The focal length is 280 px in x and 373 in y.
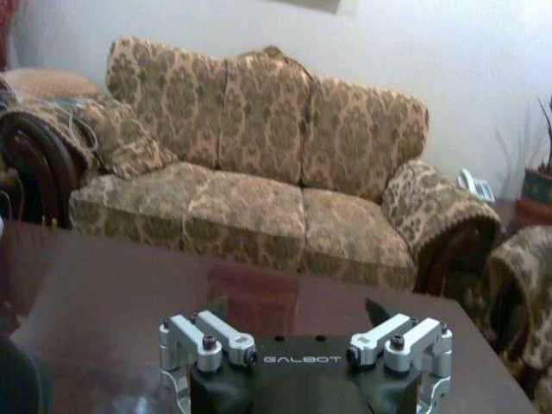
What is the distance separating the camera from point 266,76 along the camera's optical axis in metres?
1.769

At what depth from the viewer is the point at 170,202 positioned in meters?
1.336

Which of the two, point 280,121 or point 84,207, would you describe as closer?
point 84,207

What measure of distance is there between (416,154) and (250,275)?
139.3 cm

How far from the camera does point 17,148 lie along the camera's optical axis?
1293mm

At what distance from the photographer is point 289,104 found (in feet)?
5.861

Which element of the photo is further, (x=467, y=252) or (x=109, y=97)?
(x=109, y=97)

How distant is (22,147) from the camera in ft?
4.220

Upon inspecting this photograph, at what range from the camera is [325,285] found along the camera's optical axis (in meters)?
0.900

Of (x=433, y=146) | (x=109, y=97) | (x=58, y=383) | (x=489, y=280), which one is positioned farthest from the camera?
(x=433, y=146)

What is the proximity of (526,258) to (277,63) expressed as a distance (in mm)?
1471

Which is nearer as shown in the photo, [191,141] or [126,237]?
[126,237]

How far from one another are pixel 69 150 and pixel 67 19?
1.176 metres

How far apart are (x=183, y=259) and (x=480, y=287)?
1.350 m

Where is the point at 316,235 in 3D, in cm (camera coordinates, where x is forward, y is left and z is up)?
(132.5, -18.3, -7.9)

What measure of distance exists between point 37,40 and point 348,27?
88.46 inches

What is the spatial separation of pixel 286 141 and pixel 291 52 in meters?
0.549

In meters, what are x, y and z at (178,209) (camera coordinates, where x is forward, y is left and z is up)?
(1.322, 0.473, 0.013)

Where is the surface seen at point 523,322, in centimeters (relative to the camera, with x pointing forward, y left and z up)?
(111.0, -97.9, -32.7)

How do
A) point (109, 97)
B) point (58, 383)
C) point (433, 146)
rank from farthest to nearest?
point (433, 146) → point (109, 97) → point (58, 383)

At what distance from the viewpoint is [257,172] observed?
5.964ft

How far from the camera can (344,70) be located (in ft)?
6.578

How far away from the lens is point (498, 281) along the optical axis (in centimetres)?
119.1
